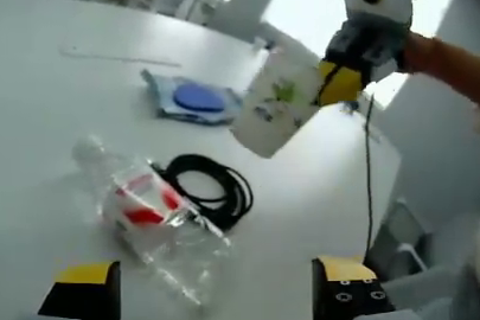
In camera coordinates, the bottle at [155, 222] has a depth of 17.1 centimeters.
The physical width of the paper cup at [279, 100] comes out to 5.6 centimeters.
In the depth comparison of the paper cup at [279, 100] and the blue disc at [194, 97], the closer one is the paper cup.
